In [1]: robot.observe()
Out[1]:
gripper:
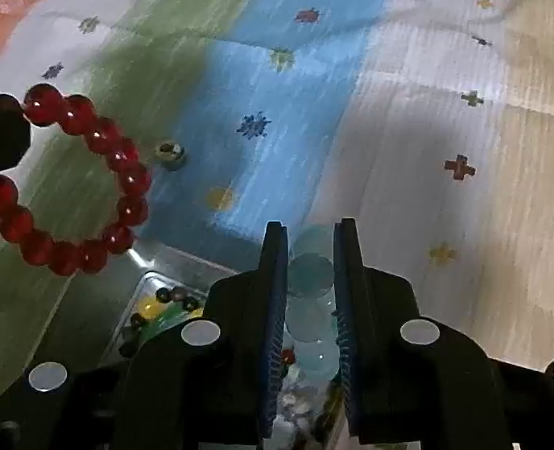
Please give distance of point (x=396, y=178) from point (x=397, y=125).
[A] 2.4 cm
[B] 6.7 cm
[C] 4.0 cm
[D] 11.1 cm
[C] 4.0 cm
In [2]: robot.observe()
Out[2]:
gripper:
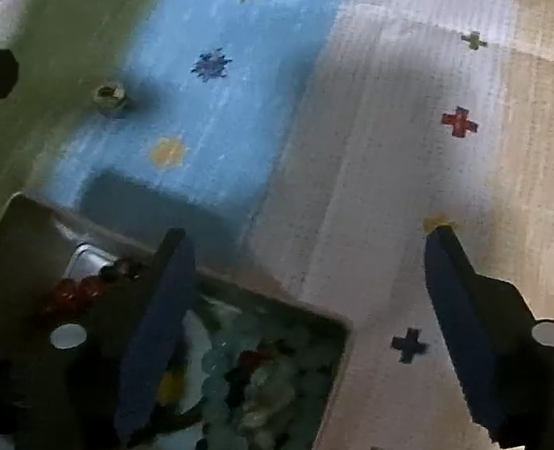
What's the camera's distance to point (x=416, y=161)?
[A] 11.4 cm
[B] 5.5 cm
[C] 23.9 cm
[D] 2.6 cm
[C] 23.9 cm
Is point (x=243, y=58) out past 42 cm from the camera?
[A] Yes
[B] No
[B] No
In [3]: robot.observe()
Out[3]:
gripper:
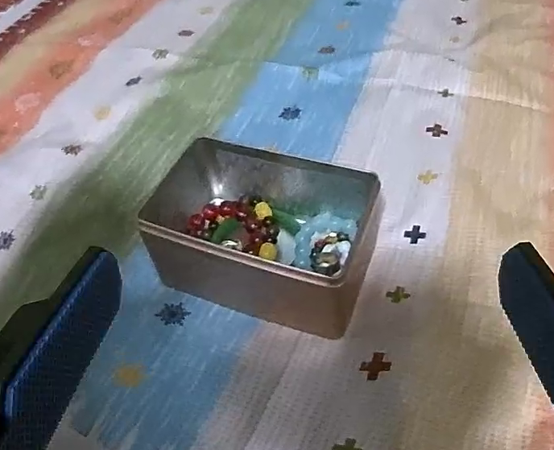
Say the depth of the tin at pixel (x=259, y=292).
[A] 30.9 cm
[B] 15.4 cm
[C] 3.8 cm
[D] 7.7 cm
[A] 30.9 cm
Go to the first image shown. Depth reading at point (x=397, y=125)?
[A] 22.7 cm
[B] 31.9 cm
[B] 31.9 cm
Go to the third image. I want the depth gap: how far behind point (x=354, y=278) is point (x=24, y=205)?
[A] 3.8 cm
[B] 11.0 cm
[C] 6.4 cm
[B] 11.0 cm
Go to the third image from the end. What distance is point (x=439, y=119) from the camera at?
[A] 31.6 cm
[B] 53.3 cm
[A] 31.6 cm
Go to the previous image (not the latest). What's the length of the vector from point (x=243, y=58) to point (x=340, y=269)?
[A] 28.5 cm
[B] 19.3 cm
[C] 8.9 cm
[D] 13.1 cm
[D] 13.1 cm
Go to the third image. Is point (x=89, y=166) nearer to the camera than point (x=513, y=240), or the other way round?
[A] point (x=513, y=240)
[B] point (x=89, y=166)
[A] point (x=513, y=240)
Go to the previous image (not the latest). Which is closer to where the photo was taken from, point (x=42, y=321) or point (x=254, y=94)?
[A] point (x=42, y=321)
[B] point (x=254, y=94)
[A] point (x=42, y=321)
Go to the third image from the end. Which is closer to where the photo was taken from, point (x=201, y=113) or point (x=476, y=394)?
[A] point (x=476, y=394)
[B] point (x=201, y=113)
[A] point (x=476, y=394)
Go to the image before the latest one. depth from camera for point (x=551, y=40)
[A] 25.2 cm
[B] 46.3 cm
[A] 25.2 cm
